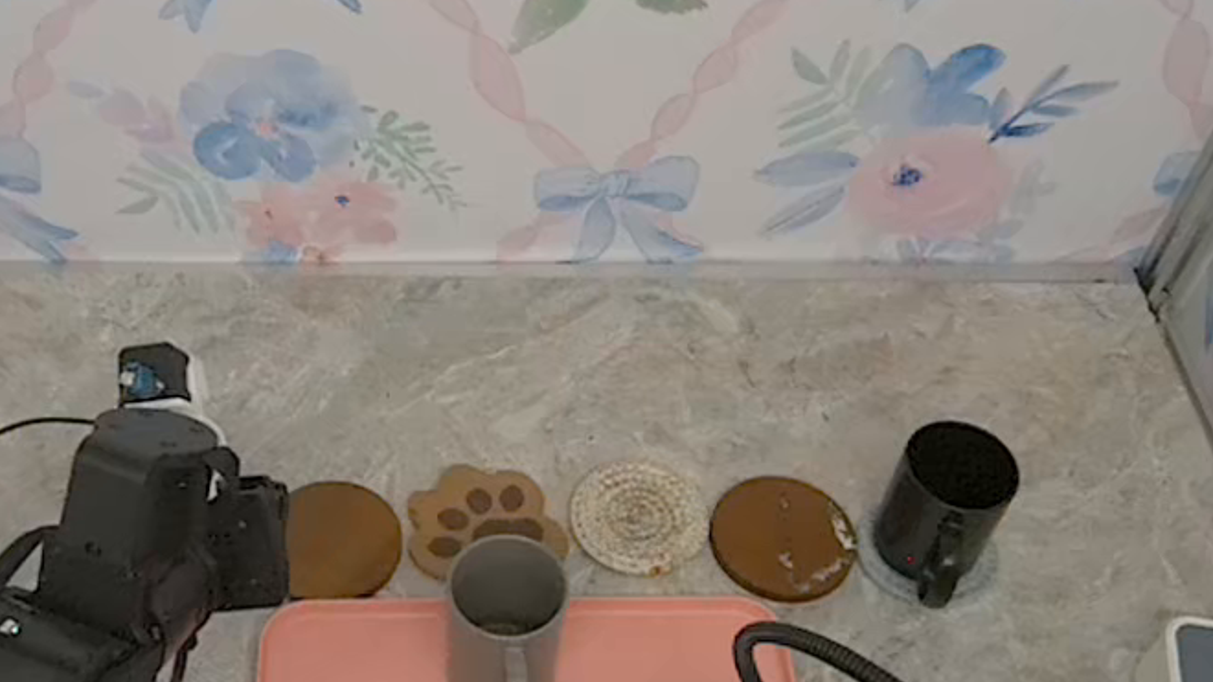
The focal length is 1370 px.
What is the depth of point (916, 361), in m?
1.164
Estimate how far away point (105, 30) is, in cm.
107.6
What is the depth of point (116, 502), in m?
0.599
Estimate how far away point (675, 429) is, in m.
1.127
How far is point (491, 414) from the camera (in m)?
1.134
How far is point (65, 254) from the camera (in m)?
1.259
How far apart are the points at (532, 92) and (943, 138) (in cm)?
35.2
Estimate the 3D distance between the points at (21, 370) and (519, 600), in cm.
50.8
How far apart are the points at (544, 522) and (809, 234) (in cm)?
39.6
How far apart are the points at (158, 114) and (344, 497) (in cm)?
35.5
